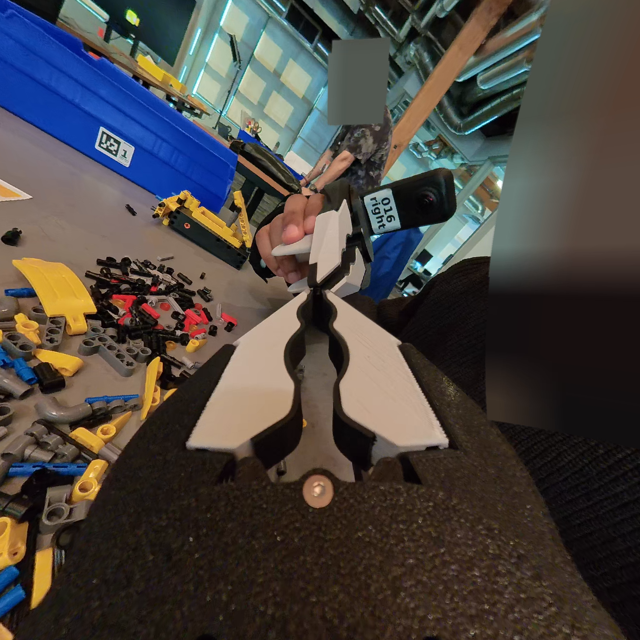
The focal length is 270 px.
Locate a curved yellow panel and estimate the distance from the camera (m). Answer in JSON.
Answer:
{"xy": [57, 292], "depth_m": 0.166}

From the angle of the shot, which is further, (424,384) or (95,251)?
(95,251)

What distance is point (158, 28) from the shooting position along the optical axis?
162.51 inches

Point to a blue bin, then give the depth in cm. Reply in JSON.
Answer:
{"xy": [104, 100], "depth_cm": 33.5}

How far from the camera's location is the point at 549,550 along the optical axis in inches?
1.87

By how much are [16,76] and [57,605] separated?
52.8cm

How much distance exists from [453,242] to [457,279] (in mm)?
4534

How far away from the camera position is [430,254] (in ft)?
13.960

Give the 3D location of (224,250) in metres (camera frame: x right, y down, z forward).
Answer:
(-0.132, -0.096, 0.372)

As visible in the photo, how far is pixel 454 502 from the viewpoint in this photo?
5.0cm

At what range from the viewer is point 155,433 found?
0.066 m

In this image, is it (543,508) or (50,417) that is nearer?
(543,508)

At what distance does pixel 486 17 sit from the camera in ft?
6.924

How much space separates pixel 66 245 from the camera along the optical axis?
0.726 feet

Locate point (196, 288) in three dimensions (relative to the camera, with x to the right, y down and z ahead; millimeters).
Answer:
(-133, -34, 288)

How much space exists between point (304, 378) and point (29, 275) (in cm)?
21.9

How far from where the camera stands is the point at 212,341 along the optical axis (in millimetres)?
240

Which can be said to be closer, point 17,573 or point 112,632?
point 112,632

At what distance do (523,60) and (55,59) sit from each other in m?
2.975
